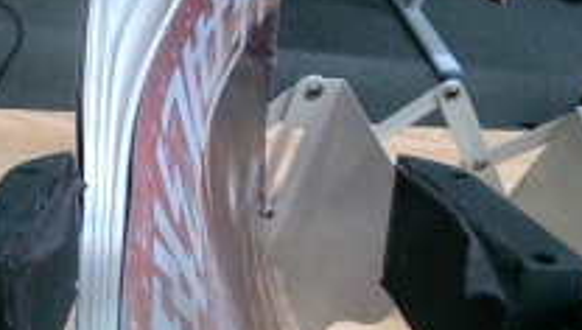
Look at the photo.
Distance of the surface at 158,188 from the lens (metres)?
approximately 0.121 metres
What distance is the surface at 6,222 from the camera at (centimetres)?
approximately 7.3 centimetres
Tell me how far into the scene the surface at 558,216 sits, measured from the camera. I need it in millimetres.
approximately 344 millimetres
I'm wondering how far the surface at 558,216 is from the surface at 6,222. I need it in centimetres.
approximately 32.1 centimetres
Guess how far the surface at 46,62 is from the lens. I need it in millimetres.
approximately 1389 millimetres
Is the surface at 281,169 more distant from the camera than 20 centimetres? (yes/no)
yes
